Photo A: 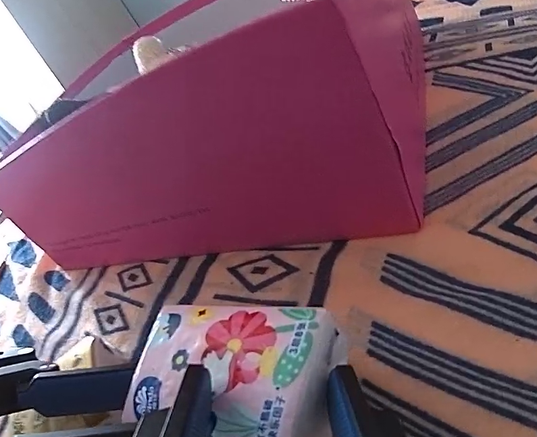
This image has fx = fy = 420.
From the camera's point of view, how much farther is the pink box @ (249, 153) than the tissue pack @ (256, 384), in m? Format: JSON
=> {"answer_m": 0.054}
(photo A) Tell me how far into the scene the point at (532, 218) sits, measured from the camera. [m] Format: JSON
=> {"answer_m": 0.145}
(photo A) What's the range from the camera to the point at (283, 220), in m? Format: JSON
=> {"answer_m": 0.192}
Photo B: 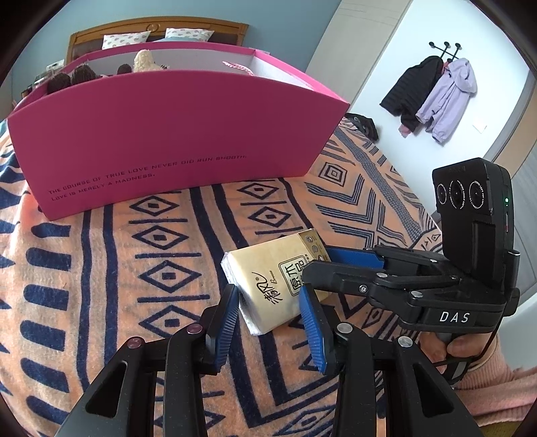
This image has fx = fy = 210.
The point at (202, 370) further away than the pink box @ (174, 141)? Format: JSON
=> {"answer": false}
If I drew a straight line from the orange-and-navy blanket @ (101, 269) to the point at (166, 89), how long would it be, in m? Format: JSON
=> {"answer_m": 0.124}
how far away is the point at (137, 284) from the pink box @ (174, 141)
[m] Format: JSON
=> {"answer_m": 0.101}
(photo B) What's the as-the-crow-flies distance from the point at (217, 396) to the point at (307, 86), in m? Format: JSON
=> {"answer_m": 0.305}
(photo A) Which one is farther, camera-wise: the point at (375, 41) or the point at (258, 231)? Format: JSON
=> {"answer": "point at (258, 231)"}
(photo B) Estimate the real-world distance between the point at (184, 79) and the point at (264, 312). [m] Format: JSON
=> {"answer_m": 0.146}
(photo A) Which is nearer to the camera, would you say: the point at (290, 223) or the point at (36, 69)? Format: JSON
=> {"answer": "point at (290, 223)"}
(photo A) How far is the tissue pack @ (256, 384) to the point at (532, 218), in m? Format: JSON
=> {"answer_m": 0.126}
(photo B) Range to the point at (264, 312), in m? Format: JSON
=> {"answer_m": 0.114}
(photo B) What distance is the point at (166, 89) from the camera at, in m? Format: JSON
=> {"answer_m": 0.088}
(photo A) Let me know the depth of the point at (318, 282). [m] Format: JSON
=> {"answer_m": 0.178}
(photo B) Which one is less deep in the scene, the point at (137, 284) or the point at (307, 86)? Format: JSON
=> {"answer": "point at (137, 284)"}
